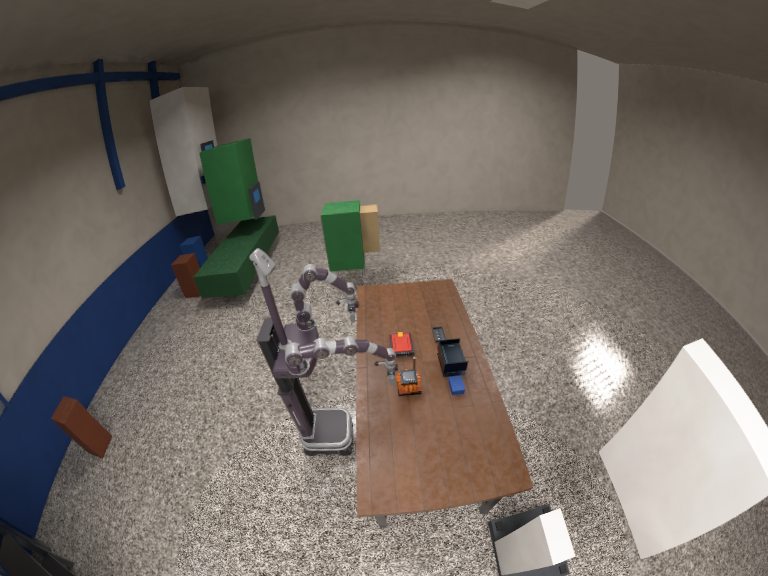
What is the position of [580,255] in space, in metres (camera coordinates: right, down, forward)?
(3.925, -0.649, 5.127)

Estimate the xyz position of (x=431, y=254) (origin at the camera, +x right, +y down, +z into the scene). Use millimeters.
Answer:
(852, -601, 5349)

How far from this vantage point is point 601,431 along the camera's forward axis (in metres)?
2.23

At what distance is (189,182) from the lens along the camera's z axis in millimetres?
4573

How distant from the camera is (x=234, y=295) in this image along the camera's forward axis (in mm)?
4204

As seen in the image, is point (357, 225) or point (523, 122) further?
point (523, 122)

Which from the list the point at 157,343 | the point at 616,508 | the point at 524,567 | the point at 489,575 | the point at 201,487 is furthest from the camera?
the point at 157,343

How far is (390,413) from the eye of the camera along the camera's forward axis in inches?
73.06

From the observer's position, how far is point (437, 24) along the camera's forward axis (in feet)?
15.07

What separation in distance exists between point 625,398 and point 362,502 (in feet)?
10.00

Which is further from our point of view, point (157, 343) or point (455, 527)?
point (157, 343)

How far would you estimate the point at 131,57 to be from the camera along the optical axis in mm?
2805

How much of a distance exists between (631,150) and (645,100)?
151.6 centimetres

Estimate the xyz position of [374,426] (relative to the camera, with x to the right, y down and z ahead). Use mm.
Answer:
(-60, 879, 1778)

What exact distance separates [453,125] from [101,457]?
8352 millimetres

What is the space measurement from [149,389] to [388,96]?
22.149 ft

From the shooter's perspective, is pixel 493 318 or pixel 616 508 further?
pixel 493 318

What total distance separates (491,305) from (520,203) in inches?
172.14

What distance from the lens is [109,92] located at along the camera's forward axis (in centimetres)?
275.0

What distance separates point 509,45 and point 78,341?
960.2 centimetres

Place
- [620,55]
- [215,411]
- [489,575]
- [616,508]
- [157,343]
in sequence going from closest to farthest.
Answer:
[489,575] < [616,508] < [215,411] < [157,343] < [620,55]

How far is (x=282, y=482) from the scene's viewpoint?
2152 mm

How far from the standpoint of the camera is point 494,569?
4.687ft
